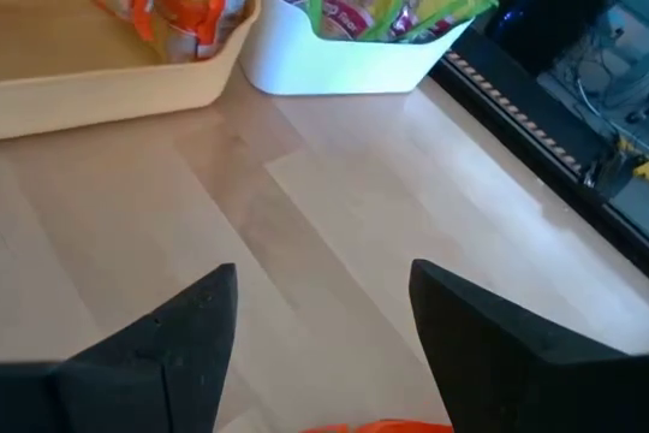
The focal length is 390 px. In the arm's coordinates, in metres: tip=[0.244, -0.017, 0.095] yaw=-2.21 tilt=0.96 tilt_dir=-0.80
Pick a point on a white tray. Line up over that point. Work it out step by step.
White tray: at (349, 54)
Spot straight below the gripper: (257, 373)
Gap right in the picture ~ 0.055 m
Gap up in the picture ~ 0.228 m
Picture right, in the arm's axes = (cos(yaw), sin(yaw)) = (cos(-2.21), sin(-2.21)) = (-0.597, -0.803)
Picture up, in the arm's axes = (-sin(yaw), cos(yaw)) = (0.803, -0.597)
Move = gap right * picture right + gap up * picture up = 0.055 * (-0.597, -0.803) + 0.228 * (0.803, -0.597) = (0.150, -0.180) m
Target = tip + move = (0.244, -0.017) + (0.150, -0.180) = (0.394, -0.197) m
Distance to move = sqrt(0.150**2 + (-0.180)**2) = 0.234 m
Already lined up (within 0.02 m)? 0.234 >= 0.02, so no
